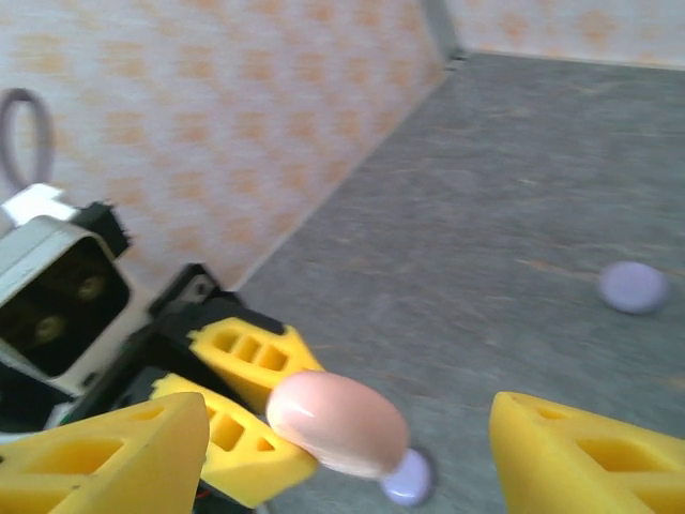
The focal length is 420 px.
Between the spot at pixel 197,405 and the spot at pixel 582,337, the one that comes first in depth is the spot at pixel 197,405.
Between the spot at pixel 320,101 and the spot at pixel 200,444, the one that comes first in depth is the spot at pixel 200,444.
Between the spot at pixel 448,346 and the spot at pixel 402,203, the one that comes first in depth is the spot at pixel 448,346.
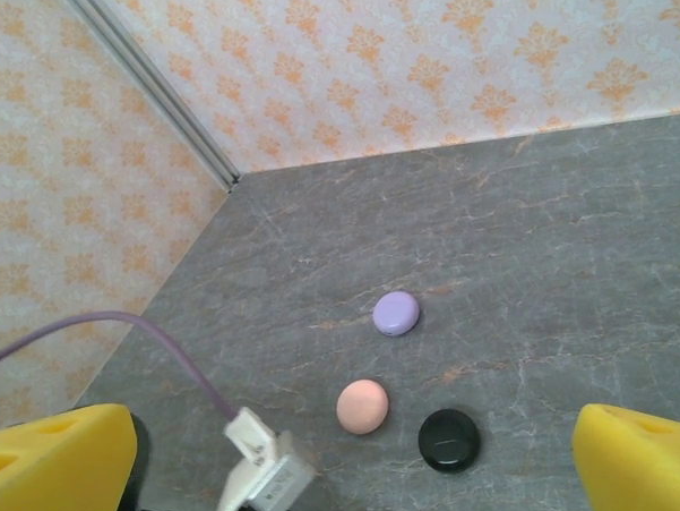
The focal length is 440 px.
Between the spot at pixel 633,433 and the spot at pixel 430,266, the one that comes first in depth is the spot at pixel 633,433.
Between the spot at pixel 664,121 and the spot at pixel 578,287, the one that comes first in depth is the spot at pixel 578,287.
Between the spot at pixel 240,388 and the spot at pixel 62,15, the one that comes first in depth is the spot at pixel 240,388.
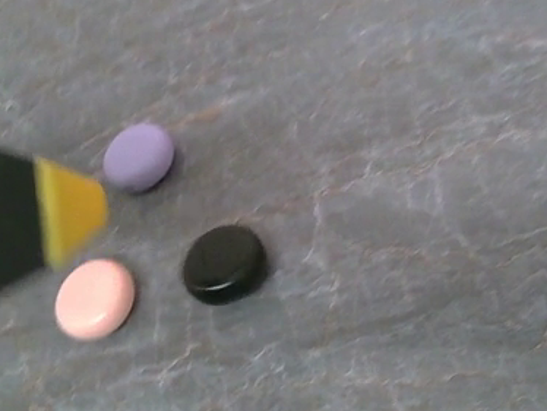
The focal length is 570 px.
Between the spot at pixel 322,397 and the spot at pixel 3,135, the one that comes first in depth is the spot at pixel 322,397.
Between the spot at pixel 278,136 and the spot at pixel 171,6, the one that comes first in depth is the spot at pixel 278,136.
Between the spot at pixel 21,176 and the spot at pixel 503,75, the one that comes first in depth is the spot at pixel 21,176.
